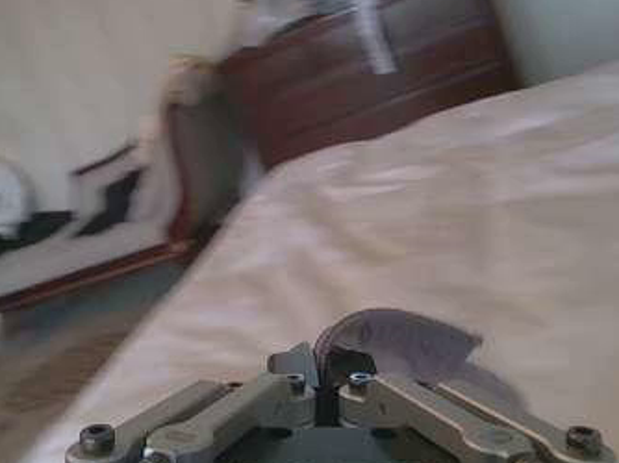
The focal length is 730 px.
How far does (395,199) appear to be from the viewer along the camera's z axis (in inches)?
43.49

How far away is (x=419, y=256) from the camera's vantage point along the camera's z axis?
840mm

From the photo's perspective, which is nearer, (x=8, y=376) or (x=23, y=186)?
(x=8, y=376)

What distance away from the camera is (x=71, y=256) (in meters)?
3.317

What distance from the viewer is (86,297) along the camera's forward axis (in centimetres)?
388.6

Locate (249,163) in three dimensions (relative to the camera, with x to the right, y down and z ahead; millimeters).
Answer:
(-311, -350, 3717)

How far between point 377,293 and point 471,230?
159 millimetres

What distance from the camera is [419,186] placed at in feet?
3.653

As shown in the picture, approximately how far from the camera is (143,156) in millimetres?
3084

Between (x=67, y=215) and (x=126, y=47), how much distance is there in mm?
1015

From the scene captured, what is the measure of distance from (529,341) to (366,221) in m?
0.493

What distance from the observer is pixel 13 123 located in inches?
157.06

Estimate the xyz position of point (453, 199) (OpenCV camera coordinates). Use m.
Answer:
(0.195, -0.045, 0.996)

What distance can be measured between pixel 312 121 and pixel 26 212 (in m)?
1.899

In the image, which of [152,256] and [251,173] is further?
[251,173]

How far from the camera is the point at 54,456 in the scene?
706 mm

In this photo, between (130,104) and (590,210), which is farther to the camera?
(130,104)

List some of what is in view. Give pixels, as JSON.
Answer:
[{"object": "fabric", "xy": [393, 347]}]
